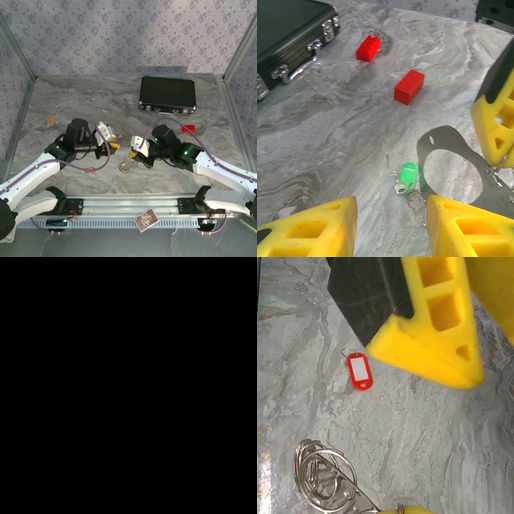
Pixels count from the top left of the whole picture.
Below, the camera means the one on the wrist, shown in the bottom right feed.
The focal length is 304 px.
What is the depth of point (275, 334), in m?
0.352
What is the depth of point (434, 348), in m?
0.088
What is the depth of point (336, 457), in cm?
28.2
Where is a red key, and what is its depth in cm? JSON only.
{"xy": [358, 369], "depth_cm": 32.8}
